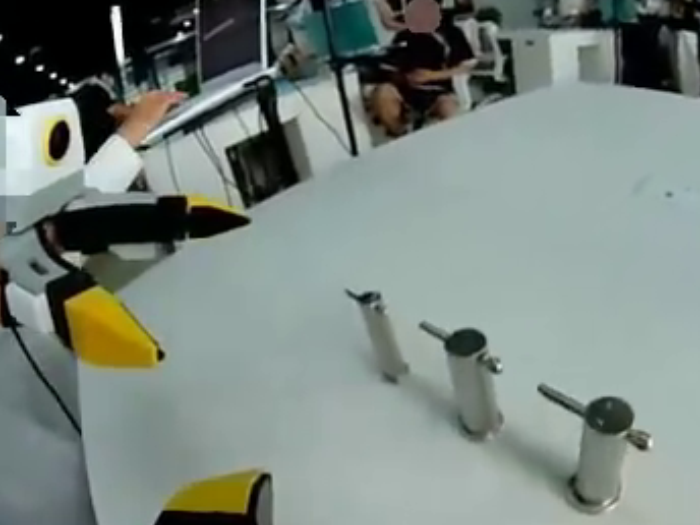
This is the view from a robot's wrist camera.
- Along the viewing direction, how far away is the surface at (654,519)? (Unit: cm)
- 13.1 cm
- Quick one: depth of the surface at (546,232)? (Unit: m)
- 0.360 m
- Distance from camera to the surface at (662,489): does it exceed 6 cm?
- yes
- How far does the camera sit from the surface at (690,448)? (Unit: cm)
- 15.0 cm
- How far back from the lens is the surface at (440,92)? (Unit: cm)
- 224.4 cm
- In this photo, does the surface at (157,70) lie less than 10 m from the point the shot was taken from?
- yes
